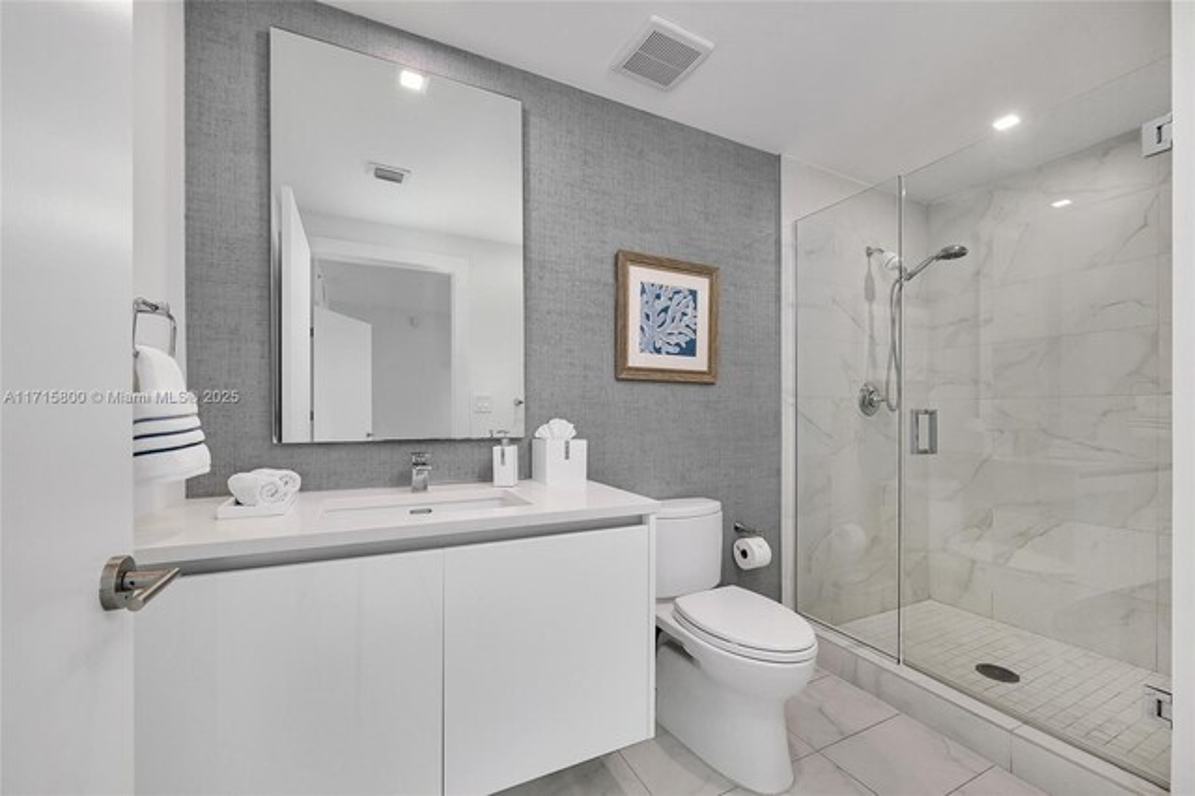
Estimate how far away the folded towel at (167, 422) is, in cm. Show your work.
Opposite edges: (157, 348), (156, 482)
Actual size ≈ 25.4 cm
Size in the image = √((157 - 156)² + (482 - 348)²) = 134 px
Focal length ≈ 520 px
Distance = focal length · actual size / size in the image = 520 · 25.4 / 134 = 98.6 cm
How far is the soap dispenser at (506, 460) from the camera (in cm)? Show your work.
Opposite edges: (505, 433), (505, 487)
Actual size ≈ 17.5 cm
Size in the image = 487 - 433 = 54 px
Distance = focal length · actual size / size in the image = 520 · 17.5 / 54 = 168.5 cm
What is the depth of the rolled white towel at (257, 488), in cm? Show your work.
Opposite edges: (228, 487), (292, 483)
Actual size ≈ 14.6 cm
Size in the image = √((292 - 228)² + (487 - 483)²) = 64 px
Distance = focal length · actual size / size in the image = 520 · 14.6 / 64 = 118.6 cm
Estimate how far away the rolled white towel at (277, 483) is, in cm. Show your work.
Opposite edges: (258, 480), (302, 483)
Actual size ≈ 10.9 cm
Size in the image = √((302 - 258)² + (483 - 480)²) = 44 px
Distance = focal length · actual size / size in the image = 520 · 10.9 / 44 = 128.8 cm
